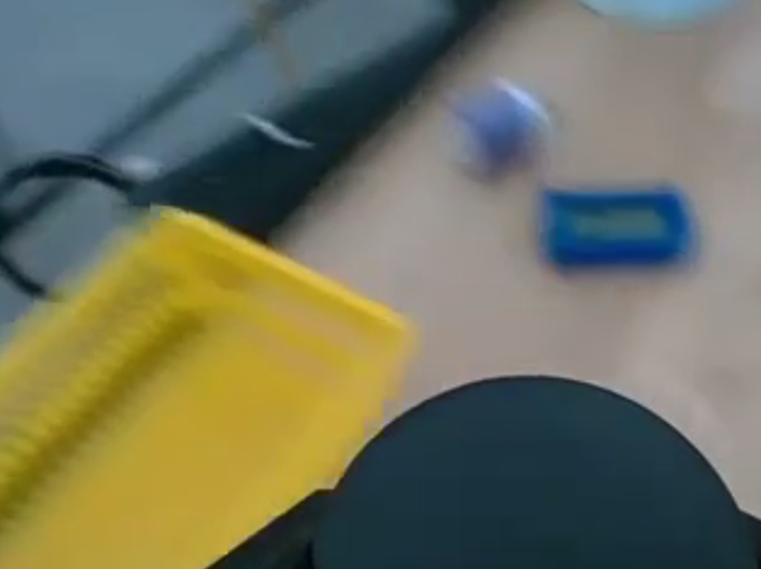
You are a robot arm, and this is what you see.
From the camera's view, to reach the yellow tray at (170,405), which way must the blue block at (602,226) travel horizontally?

left

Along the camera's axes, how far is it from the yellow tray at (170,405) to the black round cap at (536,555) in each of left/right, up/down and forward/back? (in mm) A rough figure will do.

right by 110, down by 7, back by 227

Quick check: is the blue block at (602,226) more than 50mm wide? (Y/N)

N

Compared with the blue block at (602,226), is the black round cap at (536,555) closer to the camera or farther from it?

closer

